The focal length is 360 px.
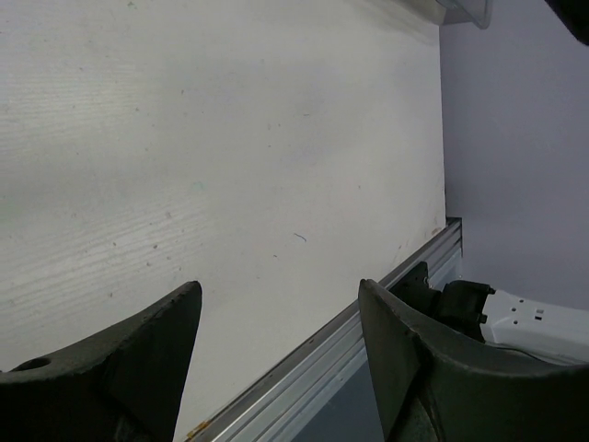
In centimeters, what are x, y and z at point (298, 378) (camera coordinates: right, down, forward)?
(-0.2, 19.6, 45.2)

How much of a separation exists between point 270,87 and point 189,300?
0.30 m

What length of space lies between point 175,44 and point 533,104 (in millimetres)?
642

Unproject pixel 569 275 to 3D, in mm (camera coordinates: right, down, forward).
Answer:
(537, 104, 709)

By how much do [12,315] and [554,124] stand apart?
803 mm

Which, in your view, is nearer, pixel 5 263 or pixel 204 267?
pixel 5 263

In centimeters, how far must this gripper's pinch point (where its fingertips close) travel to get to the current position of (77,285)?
19.2

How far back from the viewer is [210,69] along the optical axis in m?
0.32

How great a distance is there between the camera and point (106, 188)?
0.27 metres

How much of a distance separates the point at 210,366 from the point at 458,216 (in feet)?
2.18

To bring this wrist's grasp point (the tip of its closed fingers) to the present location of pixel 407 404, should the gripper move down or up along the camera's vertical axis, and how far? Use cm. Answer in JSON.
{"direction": "down", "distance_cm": 2.1}

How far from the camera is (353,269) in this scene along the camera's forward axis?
0.53 meters

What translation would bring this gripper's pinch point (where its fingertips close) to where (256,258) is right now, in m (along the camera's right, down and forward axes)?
(-0.039, 0.012, 0.237)

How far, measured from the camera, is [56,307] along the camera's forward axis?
251 millimetres

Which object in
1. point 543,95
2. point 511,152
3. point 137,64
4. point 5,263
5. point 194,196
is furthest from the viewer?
point 511,152

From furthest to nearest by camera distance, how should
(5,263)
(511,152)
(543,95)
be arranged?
(511,152) → (543,95) → (5,263)

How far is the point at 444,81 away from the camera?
73.2cm

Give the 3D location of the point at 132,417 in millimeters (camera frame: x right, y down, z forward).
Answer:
(-40, 46, 84)

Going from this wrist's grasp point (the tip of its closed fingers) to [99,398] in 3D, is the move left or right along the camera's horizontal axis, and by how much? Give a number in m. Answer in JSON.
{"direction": "left", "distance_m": 0.032}

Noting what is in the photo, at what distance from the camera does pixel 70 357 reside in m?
0.07

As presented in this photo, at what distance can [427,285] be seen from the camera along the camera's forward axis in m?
0.69

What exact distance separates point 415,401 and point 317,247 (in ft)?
1.24

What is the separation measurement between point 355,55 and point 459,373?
1.617 feet

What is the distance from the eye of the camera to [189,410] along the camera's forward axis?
0.34 metres

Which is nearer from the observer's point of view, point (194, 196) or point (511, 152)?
point (194, 196)

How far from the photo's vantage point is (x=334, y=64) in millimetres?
450

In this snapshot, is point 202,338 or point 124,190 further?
point 202,338
